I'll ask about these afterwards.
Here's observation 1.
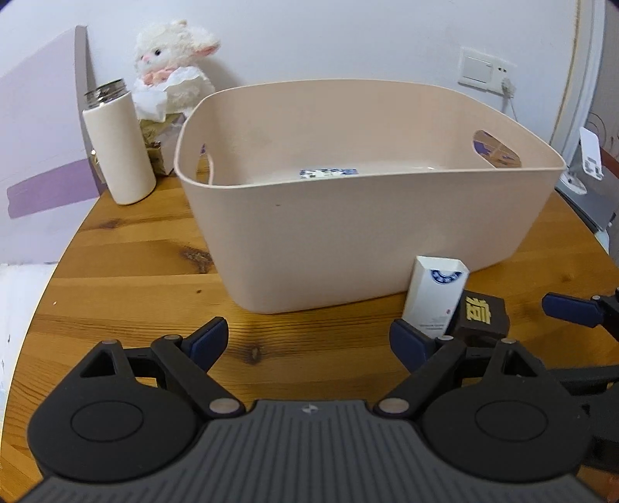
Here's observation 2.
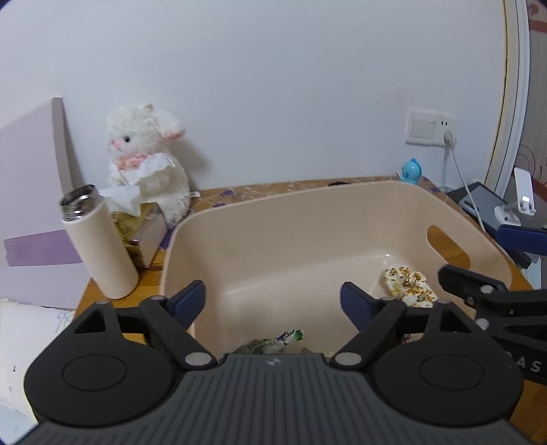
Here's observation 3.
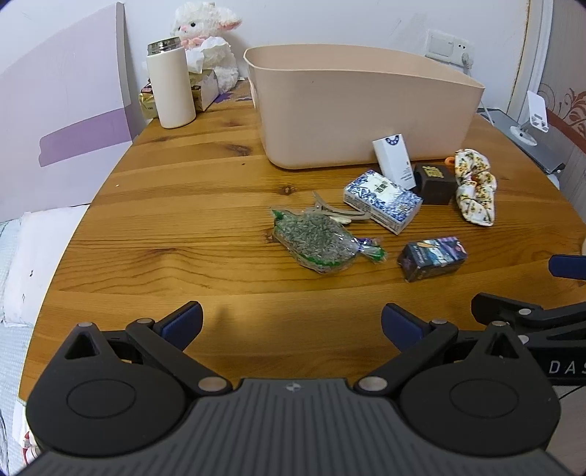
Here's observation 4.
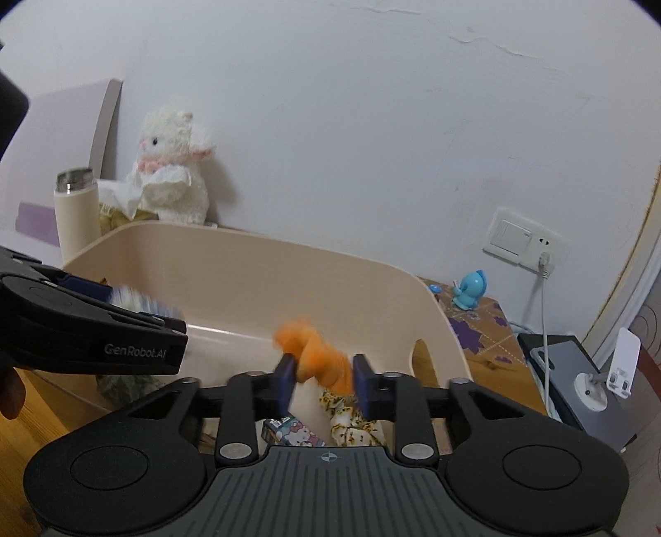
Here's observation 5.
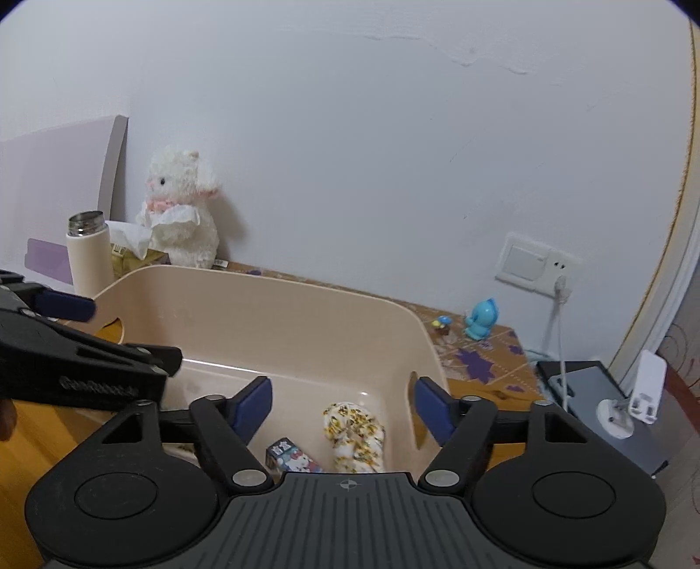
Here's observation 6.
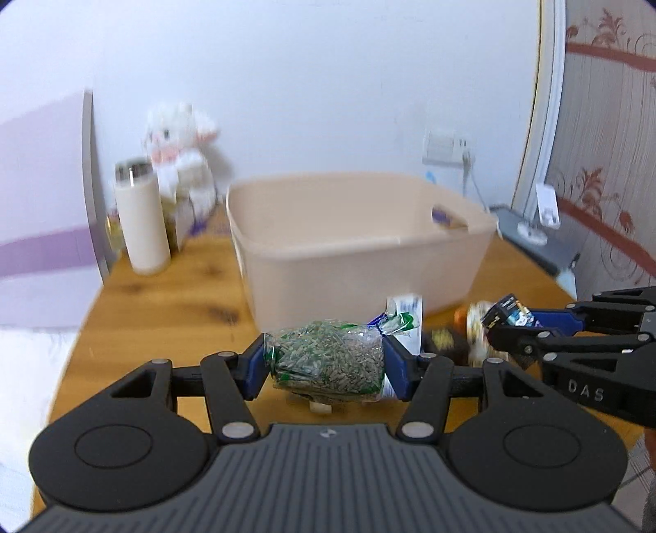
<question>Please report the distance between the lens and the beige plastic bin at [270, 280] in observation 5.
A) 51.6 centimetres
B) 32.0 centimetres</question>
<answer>B</answer>
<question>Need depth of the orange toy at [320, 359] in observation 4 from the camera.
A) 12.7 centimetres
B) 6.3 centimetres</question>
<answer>A</answer>
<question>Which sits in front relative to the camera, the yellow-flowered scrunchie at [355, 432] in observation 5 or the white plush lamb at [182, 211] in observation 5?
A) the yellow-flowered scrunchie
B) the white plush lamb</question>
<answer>A</answer>
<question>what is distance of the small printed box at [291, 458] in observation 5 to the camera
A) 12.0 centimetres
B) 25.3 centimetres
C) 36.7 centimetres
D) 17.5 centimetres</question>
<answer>B</answer>
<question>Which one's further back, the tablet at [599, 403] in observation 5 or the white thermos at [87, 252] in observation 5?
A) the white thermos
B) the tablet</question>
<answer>B</answer>
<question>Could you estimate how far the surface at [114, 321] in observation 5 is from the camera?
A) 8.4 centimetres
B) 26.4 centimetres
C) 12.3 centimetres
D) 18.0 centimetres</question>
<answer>B</answer>
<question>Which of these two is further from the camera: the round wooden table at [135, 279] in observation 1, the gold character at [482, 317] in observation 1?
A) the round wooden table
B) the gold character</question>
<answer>A</answer>
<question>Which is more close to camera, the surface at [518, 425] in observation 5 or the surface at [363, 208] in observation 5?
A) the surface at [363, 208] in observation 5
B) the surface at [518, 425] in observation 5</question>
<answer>B</answer>
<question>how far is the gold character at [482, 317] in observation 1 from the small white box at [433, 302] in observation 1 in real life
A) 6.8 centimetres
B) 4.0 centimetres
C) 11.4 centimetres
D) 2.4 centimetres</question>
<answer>B</answer>
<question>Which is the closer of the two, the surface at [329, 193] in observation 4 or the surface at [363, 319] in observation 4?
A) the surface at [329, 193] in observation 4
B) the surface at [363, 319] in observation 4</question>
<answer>B</answer>
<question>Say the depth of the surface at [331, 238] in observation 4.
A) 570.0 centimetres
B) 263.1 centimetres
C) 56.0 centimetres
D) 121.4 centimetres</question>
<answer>C</answer>
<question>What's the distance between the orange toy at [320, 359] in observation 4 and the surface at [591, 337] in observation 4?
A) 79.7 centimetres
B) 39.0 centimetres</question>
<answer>A</answer>
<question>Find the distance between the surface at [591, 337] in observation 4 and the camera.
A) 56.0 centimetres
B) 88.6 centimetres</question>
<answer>A</answer>
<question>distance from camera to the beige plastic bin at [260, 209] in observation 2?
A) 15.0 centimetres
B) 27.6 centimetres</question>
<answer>B</answer>
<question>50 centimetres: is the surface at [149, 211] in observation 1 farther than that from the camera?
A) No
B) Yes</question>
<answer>A</answer>
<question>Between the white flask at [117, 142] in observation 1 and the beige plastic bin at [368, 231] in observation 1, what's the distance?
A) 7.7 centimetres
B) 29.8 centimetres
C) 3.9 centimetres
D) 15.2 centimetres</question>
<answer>B</answer>
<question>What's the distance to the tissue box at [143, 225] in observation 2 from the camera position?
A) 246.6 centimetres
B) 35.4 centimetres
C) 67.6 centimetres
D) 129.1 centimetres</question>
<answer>B</answer>
